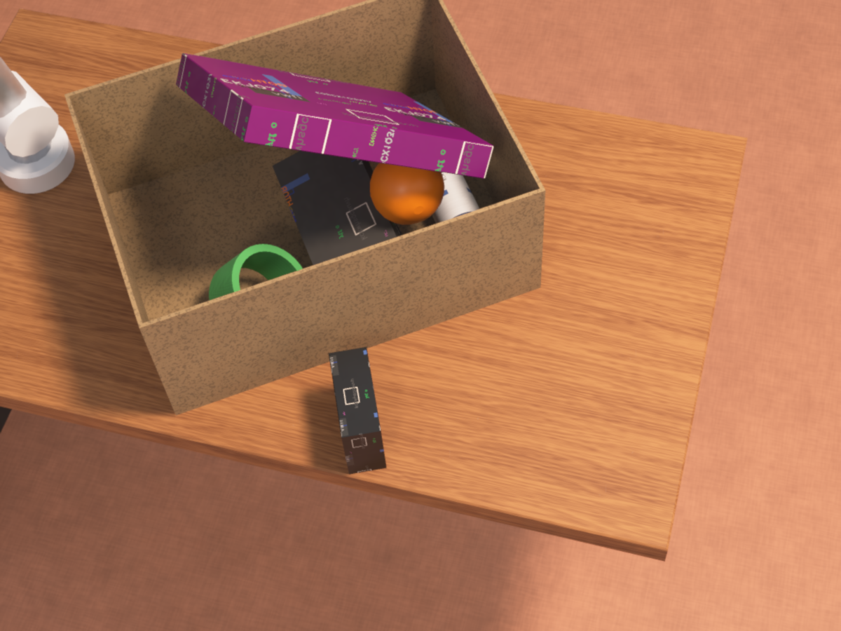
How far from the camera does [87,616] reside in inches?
81.97

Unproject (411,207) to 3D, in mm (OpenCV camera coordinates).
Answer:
(-9, -106, 1377)

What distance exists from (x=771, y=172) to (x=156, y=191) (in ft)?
4.208

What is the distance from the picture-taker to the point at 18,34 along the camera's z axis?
5.572ft

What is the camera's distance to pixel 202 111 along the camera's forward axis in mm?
1506

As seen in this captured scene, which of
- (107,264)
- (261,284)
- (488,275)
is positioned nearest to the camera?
(261,284)

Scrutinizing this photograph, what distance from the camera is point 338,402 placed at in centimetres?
131.8

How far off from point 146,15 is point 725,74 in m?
1.113

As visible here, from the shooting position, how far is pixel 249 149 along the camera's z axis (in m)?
1.583

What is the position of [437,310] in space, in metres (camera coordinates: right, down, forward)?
(0.018, -0.005, 1.432)

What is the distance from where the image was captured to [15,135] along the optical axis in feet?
4.868

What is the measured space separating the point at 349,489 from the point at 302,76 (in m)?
0.891

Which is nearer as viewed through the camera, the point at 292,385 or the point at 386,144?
the point at 386,144

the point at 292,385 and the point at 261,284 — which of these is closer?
the point at 261,284

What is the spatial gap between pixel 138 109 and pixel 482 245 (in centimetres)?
40.0

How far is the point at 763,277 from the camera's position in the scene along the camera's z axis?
234.0 centimetres

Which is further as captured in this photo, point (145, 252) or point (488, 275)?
point (145, 252)

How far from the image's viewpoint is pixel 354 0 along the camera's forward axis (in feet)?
8.922

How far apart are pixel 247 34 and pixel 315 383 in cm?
142.0

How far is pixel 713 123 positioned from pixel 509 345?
1227 mm

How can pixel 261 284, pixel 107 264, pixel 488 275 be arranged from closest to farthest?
pixel 261 284 → pixel 488 275 → pixel 107 264

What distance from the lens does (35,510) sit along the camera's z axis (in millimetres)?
2178

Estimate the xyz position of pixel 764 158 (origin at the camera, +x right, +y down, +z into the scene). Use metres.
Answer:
(0.609, -0.277, 2.471)
